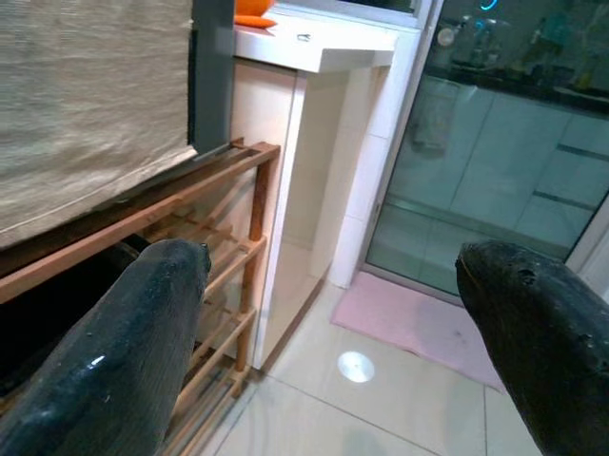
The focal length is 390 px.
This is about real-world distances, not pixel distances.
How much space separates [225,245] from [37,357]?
1.189 ft

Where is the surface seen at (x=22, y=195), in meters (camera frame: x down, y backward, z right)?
(-0.019, -0.270, -0.199)

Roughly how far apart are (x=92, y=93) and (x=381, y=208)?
3.681ft

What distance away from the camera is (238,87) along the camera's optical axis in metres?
0.626

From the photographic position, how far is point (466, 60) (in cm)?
109.8

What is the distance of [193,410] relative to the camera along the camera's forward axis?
80.1 cm

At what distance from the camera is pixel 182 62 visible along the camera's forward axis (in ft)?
1.263

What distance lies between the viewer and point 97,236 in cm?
33.7

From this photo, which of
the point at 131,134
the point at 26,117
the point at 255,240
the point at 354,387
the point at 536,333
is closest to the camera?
the point at 536,333

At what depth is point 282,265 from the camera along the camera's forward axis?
31.82 inches

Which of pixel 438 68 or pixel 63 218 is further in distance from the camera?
pixel 438 68

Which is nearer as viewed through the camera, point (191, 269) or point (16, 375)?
point (191, 269)

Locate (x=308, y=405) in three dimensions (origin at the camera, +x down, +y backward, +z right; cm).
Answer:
(44.2, -92.5, 0.9)

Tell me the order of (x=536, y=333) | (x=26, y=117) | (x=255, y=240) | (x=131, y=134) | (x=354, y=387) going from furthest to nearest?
(x=354, y=387)
(x=255, y=240)
(x=131, y=134)
(x=26, y=117)
(x=536, y=333)

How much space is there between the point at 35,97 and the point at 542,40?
1.194 m

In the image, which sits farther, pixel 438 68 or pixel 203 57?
pixel 438 68

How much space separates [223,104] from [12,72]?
0.269 m

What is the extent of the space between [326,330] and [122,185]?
90.3cm

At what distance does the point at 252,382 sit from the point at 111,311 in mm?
977

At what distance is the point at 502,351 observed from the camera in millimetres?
83

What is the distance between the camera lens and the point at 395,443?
878mm

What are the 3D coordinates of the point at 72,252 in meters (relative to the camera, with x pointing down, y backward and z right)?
(0.025, -0.314, -0.191)

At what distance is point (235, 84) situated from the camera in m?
0.624
